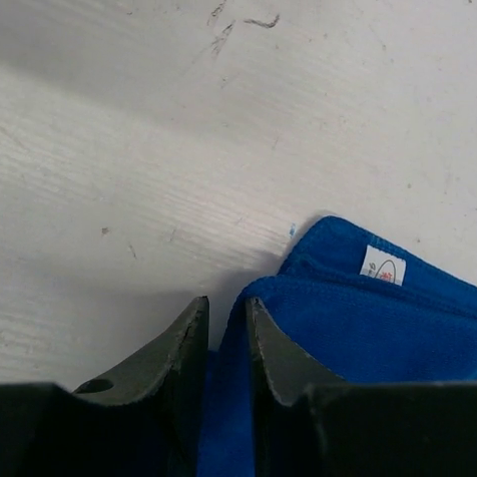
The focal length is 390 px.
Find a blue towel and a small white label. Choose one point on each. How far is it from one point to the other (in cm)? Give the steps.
Blue towel: at (436, 327), depth: about 19.1 cm
Small white label: at (380, 266), depth: about 18.0 cm
Offset in the image plane: about 4.4 cm
Depth offset = 19.1 - 18.0 = 1.1 cm
Total distance = sqrt(offset in the image plane^2 + depth offset^2) = sqrt(4.4^2 + 1.1^2) = 4.5 cm
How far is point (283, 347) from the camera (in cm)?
9.7
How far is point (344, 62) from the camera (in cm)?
17.5
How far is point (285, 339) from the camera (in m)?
0.102
